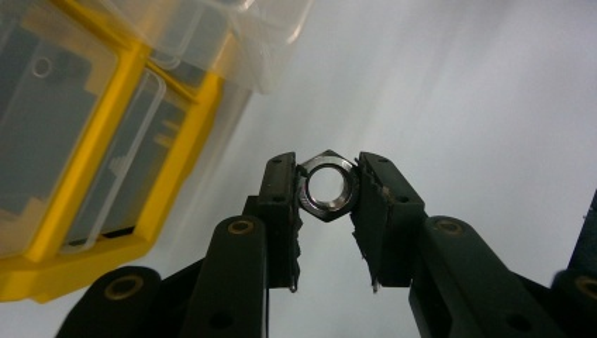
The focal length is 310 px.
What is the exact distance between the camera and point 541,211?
26.1cm

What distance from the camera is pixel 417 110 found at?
0.272 m

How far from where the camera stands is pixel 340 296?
26.2 cm

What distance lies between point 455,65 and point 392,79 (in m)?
0.058

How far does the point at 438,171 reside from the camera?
26.7 cm

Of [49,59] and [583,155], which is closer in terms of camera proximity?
[49,59]

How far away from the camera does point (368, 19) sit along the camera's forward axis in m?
0.280

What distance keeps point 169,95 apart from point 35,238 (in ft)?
0.389

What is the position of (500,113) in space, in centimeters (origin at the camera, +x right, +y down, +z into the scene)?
(17.9, -5.0, 26.9)

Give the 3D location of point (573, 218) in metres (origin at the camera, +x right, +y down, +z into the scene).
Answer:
(0.236, 0.042, 0.260)

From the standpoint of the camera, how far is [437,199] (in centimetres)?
26.5

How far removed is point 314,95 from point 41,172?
20.2 centimetres

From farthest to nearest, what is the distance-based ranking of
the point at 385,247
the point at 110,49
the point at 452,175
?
1. the point at 452,175
2. the point at 110,49
3. the point at 385,247

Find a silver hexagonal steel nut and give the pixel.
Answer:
[325,186]

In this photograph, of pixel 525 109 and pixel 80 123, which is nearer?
pixel 80 123

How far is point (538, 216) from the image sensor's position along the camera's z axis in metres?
0.261

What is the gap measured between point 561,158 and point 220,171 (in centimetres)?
29.9

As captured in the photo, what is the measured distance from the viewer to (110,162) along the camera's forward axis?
17.5 cm
